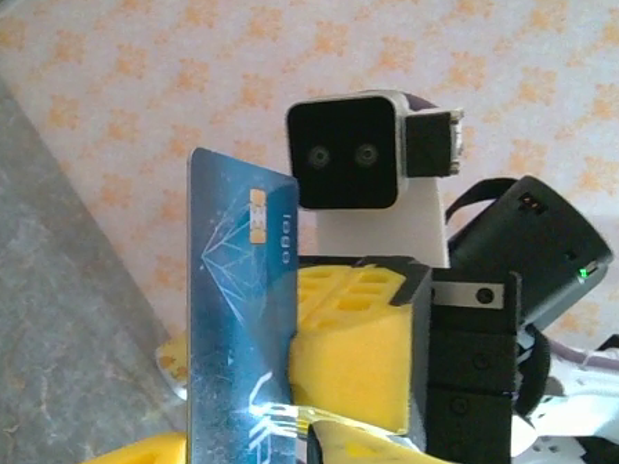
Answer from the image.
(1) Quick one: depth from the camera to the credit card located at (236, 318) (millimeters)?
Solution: 98
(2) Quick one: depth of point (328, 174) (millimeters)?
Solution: 206
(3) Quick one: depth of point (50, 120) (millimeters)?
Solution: 767
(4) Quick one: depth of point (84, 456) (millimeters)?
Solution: 391
